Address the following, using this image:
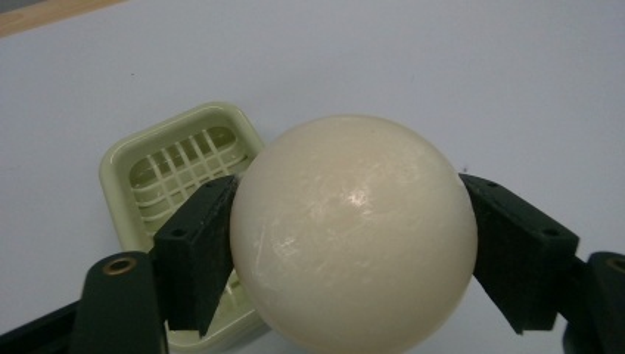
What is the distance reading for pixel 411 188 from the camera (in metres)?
0.075

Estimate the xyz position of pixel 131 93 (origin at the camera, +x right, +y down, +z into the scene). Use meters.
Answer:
(-0.134, -0.062, 0.235)

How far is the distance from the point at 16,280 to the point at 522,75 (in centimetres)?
36.0

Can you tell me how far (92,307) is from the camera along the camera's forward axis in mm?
54

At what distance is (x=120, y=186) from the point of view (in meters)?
0.169

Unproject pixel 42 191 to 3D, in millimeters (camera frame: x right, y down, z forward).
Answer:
(-170, 9, 199)

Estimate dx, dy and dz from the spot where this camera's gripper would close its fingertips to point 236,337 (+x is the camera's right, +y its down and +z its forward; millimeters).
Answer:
(-46, 68, 38)

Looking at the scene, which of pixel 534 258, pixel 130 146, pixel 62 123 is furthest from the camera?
pixel 62 123

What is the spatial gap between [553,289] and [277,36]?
0.833 ft

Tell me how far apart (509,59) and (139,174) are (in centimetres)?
28.3

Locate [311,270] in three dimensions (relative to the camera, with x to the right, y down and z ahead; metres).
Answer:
(0.000, 0.020, 0.069)

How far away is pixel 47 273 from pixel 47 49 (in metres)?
0.186

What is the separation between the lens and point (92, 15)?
0.896ft

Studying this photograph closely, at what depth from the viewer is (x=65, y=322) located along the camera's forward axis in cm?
6.0

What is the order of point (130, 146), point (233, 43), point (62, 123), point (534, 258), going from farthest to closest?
point (233, 43)
point (62, 123)
point (130, 146)
point (534, 258)

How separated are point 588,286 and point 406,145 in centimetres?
4.6

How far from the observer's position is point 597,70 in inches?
9.83

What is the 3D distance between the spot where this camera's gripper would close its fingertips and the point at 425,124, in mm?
138

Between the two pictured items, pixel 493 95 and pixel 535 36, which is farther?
pixel 535 36

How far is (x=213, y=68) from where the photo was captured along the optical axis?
247 mm

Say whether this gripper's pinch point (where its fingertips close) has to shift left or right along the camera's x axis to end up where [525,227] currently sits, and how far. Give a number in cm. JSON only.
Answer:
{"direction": "right", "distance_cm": 3.7}

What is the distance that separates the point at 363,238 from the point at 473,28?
0.900ft

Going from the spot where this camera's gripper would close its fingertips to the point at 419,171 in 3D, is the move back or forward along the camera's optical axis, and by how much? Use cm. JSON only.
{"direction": "back", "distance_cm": 3.7}

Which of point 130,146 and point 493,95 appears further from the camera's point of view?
point 493,95

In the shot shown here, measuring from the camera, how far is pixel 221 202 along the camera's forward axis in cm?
8.2

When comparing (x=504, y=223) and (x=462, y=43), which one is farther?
(x=462, y=43)

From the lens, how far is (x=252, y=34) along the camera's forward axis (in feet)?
0.866
